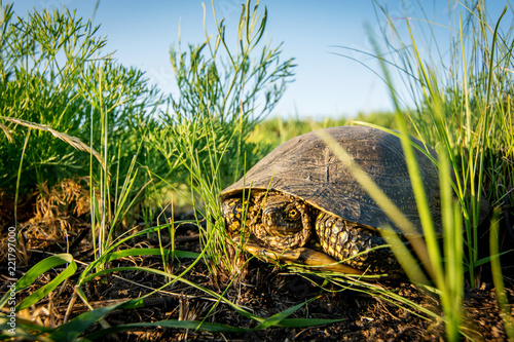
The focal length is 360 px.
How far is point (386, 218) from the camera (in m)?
0.202
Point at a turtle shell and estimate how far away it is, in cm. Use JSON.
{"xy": [337, 182], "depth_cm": 22.1}
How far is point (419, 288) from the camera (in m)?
0.197
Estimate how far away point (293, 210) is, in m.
0.219
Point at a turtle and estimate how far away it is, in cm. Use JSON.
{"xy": [329, 200], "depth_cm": 20.7}
